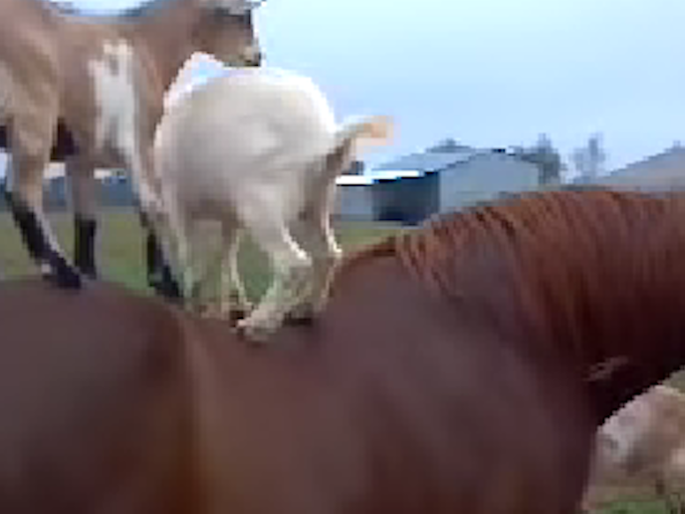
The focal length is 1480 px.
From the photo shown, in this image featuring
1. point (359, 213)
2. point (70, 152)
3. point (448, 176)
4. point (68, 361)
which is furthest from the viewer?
point (448, 176)

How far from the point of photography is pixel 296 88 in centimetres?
335

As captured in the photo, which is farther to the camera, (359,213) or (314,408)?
(359,213)

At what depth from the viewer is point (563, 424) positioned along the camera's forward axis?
8.26ft

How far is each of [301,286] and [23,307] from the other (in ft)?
2.14

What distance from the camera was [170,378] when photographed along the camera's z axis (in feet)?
6.60

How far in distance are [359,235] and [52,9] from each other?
3.63 m

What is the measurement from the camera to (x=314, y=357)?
227cm

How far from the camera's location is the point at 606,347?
260 centimetres

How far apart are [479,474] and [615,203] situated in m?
0.58

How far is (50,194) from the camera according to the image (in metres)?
3.15

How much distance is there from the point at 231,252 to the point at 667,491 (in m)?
3.44

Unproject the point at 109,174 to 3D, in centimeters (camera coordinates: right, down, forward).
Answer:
(-48, -17, 304)

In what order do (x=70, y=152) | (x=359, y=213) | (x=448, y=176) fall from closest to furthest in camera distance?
(x=70, y=152)
(x=359, y=213)
(x=448, y=176)

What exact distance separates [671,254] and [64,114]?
1156 millimetres

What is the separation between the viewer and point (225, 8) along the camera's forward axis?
10.8ft

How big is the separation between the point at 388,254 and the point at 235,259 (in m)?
1.12

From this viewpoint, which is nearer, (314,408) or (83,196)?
(314,408)

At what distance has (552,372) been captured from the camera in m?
2.53

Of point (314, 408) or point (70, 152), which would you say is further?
point (70, 152)

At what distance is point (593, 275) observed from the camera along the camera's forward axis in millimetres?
2556

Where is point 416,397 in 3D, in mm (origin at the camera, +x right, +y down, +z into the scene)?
(116, 220, 2303)

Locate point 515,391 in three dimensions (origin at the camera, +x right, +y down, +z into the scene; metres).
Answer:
(0.29, 0.22, 2.45)
